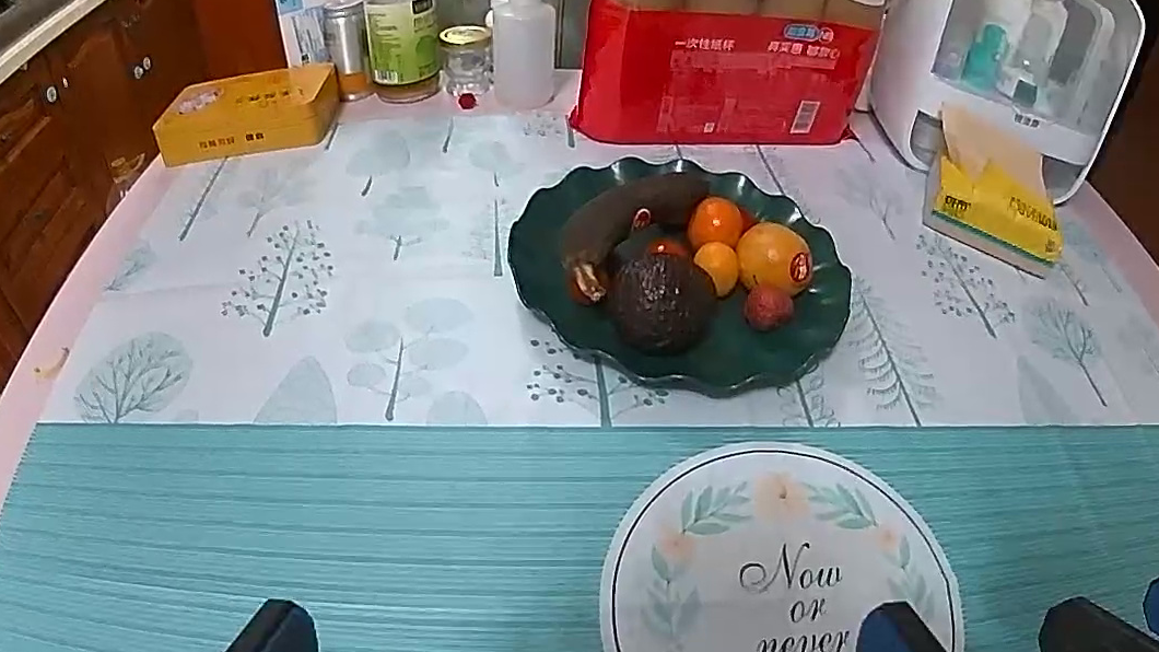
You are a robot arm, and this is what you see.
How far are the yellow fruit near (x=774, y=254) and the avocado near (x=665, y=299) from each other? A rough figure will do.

Estimated: 10 cm.

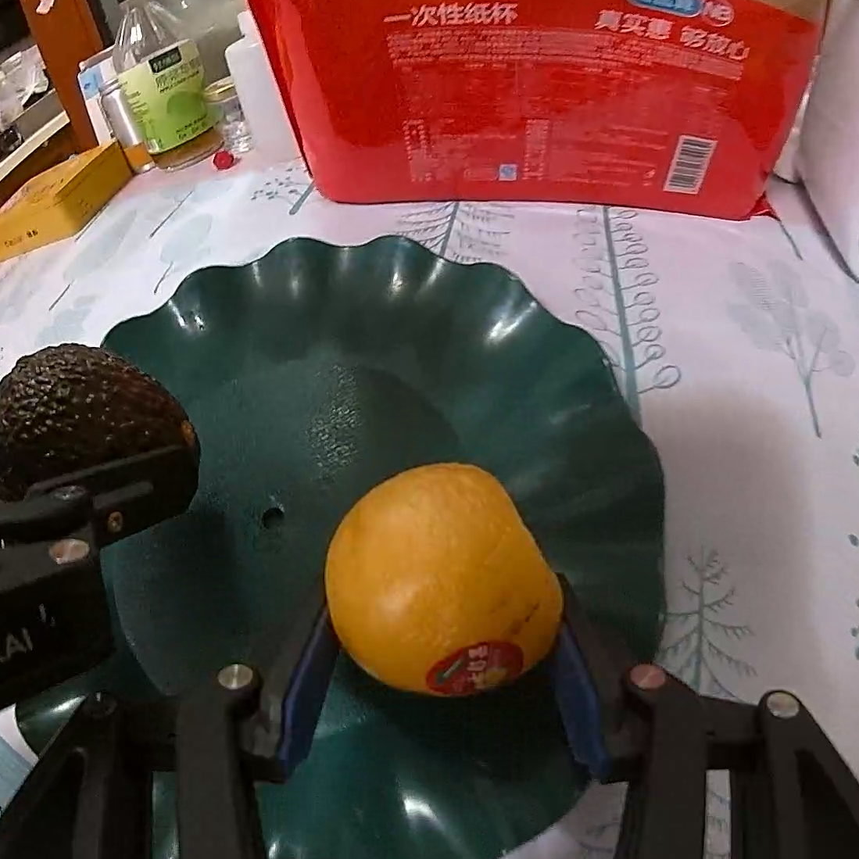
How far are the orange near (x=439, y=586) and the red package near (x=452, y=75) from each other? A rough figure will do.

Estimated: 21 cm.

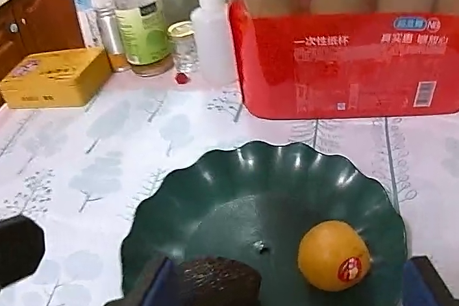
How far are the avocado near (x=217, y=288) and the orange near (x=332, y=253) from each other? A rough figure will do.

Estimated: 9 cm.

